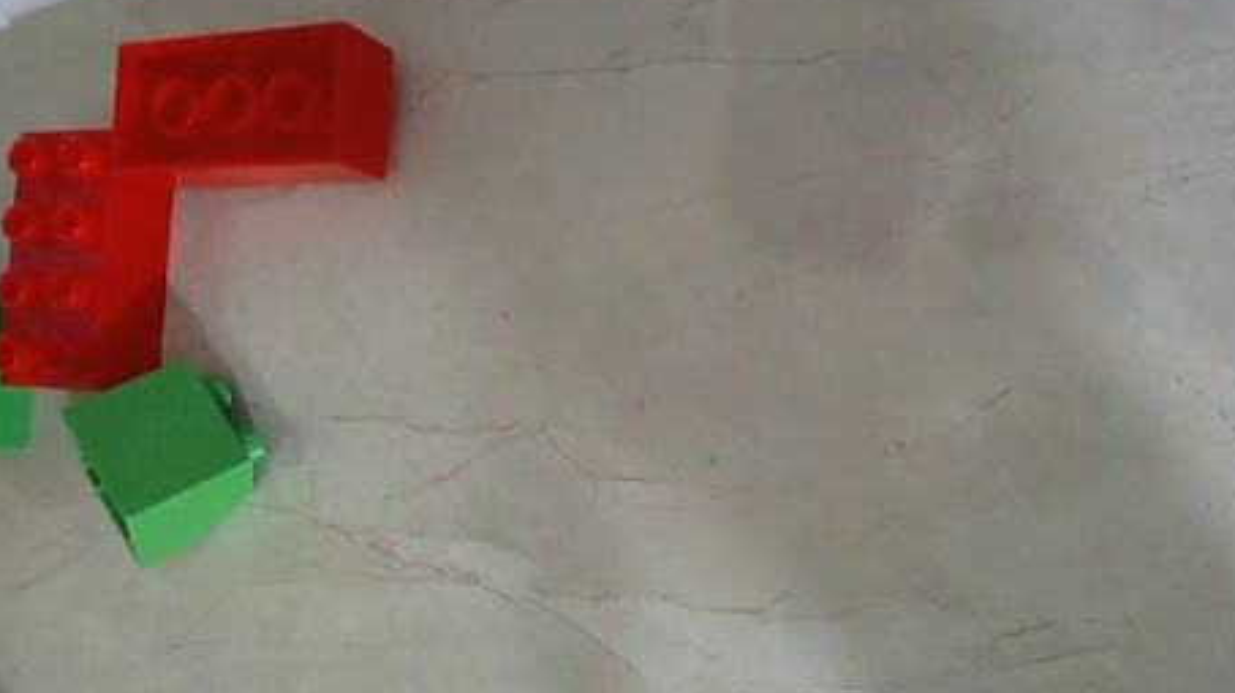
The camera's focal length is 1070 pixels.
Edge to edge, the red lego @ column 251, row 107 spans 3.4 cm.
Measured point to point, the green block @ column 167, row 452 and the studded red block @ column 82, row 289 are 4.7 cm apart.
The span of the studded red block @ column 82, row 289 along its longest direction is 6.2 cm.
Based on the photo, the length of the red lego @ column 251, row 107 is estimated at 6.7 cm.
